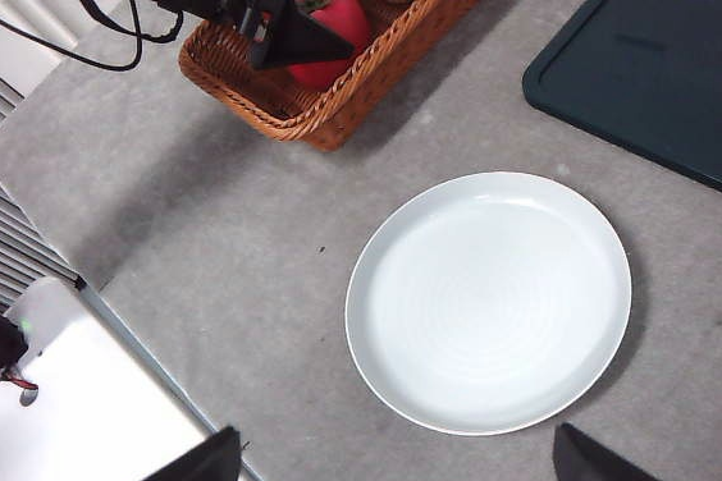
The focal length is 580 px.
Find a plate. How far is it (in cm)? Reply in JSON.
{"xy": [490, 288], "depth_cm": 38.6}
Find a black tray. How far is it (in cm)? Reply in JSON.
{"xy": [684, 82], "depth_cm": 39.7}
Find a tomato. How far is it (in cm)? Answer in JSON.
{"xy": [314, 76], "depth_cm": 47.6}
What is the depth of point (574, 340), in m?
0.353
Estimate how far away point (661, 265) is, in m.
0.357
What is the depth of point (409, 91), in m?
0.485
